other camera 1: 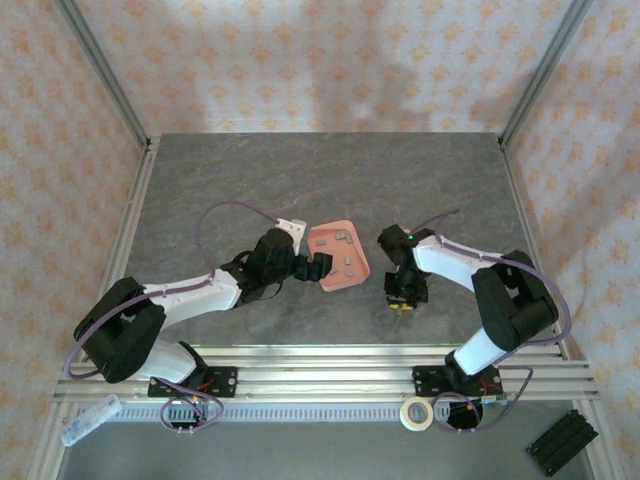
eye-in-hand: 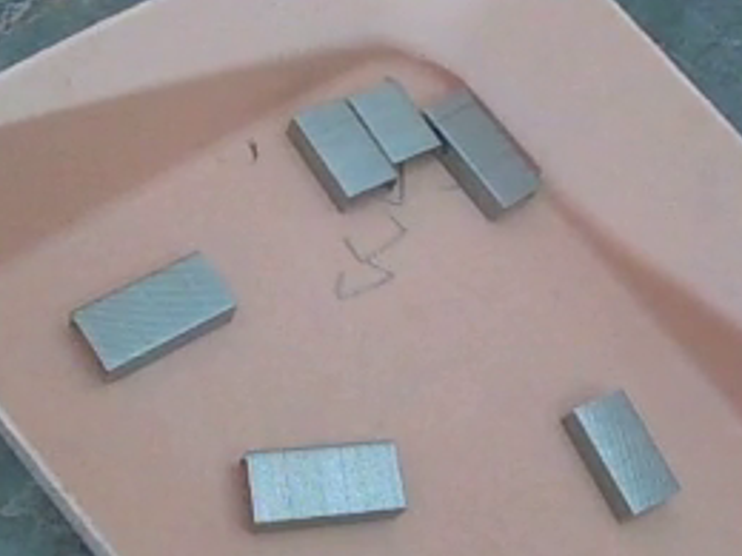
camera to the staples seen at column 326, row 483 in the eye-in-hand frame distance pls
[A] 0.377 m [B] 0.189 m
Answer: B
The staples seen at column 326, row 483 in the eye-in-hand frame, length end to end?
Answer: 0.026 m
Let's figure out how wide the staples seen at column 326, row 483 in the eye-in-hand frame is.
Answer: 0.013 m
